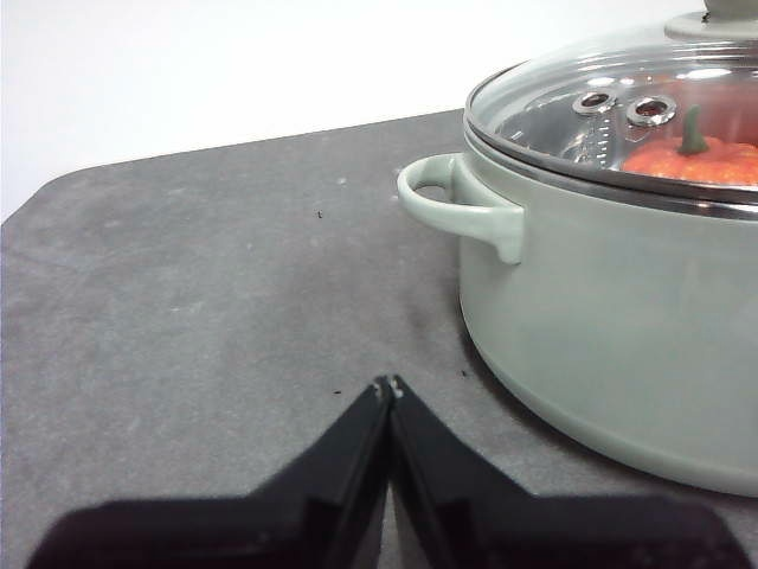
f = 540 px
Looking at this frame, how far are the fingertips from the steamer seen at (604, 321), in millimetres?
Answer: Looks like 98 mm.
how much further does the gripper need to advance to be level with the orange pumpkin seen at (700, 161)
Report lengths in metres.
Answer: The orange pumpkin seen at (700, 161) is 0.146 m ahead.
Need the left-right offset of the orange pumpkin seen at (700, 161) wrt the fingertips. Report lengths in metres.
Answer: Probably 0.148 m to the right.
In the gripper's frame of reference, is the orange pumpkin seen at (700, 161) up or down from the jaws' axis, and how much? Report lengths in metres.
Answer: The up/down offset of the orange pumpkin seen at (700, 161) from the tool axis, in gripper coordinates, is 0.037 m up.
